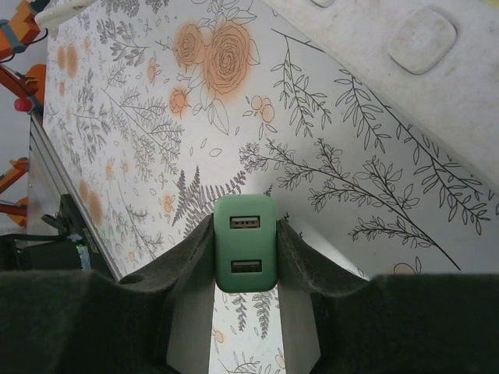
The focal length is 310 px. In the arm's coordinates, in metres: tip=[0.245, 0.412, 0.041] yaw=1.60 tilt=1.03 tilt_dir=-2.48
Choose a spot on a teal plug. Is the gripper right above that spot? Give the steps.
Teal plug: pixel (243, 217)
Going straight down, the gripper lands at: (282, 217)
Error right in the image ≈ 0.015 m (measured in the arm's xy plane; from this camera angle, the point appears left of the landing spot)
Error up in the image ≈ 0.009 m
Image right, in the arm's axes = (cos(yaw), sin(yaw)) = (cos(1.60), sin(1.60)) = (-0.029, 1.000)
Image up, in the arm's axes = (-sin(yaw), cos(yaw)) = (-1.000, -0.029)
Move = error right × image right + error up × image up = 0.015 × (-0.029, 1.000) + 0.009 × (-1.000, -0.029) = (-0.009, 0.015) m
Target = tip + move = (0.245, 0.412) + (-0.009, 0.015) = (0.236, 0.427) m
Length of the move = √((-0.009)² + 0.015²) = 0.017 m
Lined up (within 0.02 m)? 0.017 < 0.02, so yes
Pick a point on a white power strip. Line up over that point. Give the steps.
White power strip: pixel (425, 54)
Going straight down, the gripper lands at: (282, 217)
Error right in the image ≈ 0.076 m
Error up in the image ≈ 0.064 m
Image right, in the arm's axes = (cos(yaw), sin(yaw)) = (cos(1.60), sin(1.60)) = (-0.029, 1.000)
Image up, in the arm's axes = (-sin(yaw), cos(yaw)) = (-1.000, -0.029)
Move = error right × image right + error up × image up = 0.076 × (-0.029, 1.000) + 0.064 × (-1.000, -0.029) = (-0.066, 0.074) m
Target = tip + move = (0.245, 0.412) + (-0.066, 0.074) = (0.179, 0.486) m
Length of the move = √((-0.066)² + 0.074²) = 0.099 m
Lined up before moving (within 0.02 m)? 0.099 ≥ 0.02, so no
